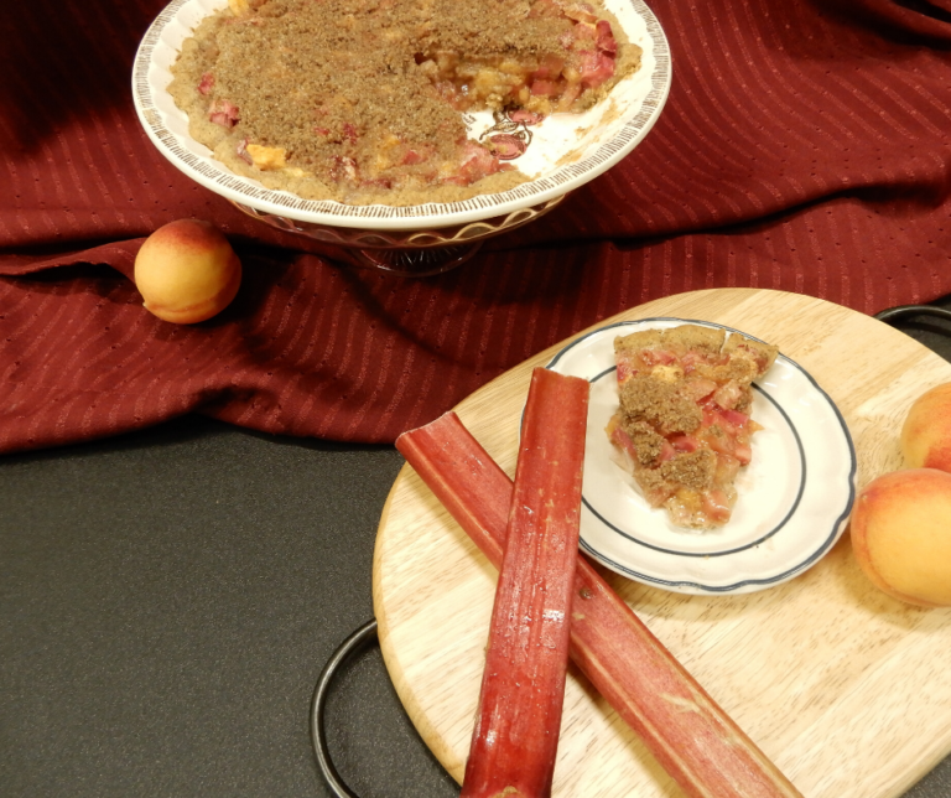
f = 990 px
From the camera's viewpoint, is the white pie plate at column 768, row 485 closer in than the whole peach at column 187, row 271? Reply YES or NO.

YES

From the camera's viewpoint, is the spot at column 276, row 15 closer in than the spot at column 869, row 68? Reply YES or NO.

YES

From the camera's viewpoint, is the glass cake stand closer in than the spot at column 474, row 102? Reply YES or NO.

YES

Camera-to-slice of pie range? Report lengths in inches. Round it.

19 inches

